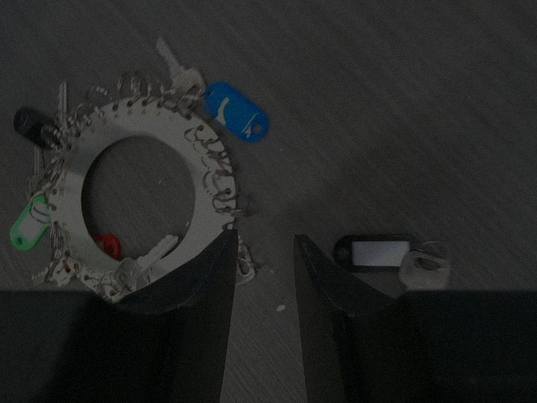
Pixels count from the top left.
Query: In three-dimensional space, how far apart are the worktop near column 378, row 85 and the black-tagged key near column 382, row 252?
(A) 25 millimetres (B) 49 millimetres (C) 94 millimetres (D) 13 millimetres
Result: (C)
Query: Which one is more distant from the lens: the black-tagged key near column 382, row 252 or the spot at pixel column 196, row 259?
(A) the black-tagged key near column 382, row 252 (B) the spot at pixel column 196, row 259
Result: (A)
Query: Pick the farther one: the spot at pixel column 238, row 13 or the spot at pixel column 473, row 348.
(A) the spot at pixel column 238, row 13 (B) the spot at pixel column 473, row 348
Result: (A)
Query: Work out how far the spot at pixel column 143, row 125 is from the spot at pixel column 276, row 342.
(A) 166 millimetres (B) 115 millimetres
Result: (A)
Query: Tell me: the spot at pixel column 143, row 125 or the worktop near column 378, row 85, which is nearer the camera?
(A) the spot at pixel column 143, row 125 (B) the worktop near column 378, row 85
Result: (B)
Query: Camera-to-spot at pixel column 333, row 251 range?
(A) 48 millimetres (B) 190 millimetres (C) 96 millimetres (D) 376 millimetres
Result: (B)
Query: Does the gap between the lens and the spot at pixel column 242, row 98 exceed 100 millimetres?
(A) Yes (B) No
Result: (A)
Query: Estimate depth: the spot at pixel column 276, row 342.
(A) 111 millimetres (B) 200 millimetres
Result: (B)
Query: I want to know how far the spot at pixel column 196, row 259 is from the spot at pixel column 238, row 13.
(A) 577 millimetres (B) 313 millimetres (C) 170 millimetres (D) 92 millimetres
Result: (C)
